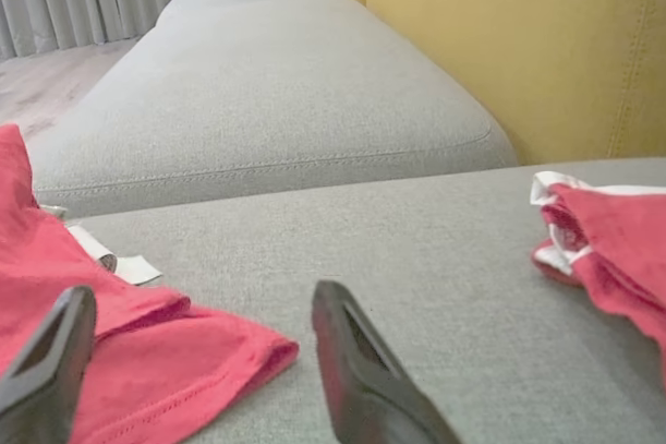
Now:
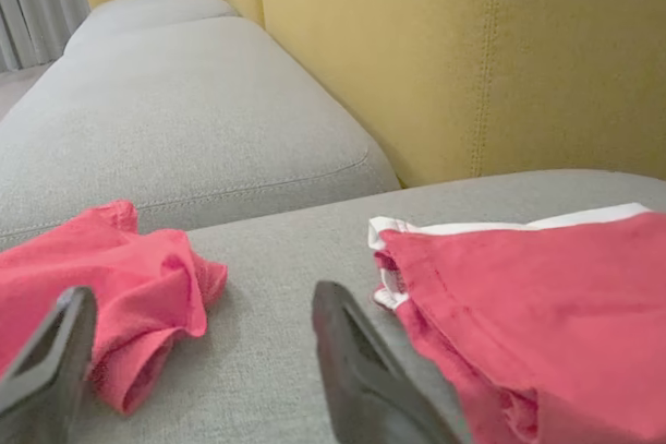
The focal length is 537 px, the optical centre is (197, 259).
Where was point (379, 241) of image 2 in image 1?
[547, 196]
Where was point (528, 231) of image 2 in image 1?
out of view
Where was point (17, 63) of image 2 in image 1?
[104, 37]
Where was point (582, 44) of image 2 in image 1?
out of view
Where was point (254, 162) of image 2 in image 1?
[367, 130]
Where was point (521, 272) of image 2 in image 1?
out of view
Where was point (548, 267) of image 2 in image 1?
out of view
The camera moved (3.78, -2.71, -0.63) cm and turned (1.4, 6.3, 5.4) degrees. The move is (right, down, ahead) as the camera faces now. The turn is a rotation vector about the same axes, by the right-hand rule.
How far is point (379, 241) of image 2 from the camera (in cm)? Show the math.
In image 1: (547, 196)
Lens distortion: small
Corrected for the turn = (547, 196) rotated by (-1.4, -6.3, -5.4) degrees = (461, 185)
Disparity in x = 461 - 379 = 82 px
Pixels from centre = 461 - 197 = 264 px
Depth = (focal length × move right - pixels from centre × move ahead) / disparity = (537 × 3.78 - 264 × (-0.63)) / 82 = (2029.86 - (-166.32)) / 82 = 2196.18 / 82 = 26.8 cm
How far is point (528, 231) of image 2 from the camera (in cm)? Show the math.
In image 1: out of view, so can't triangulate
Depth by eye ≈ 25.7 cm
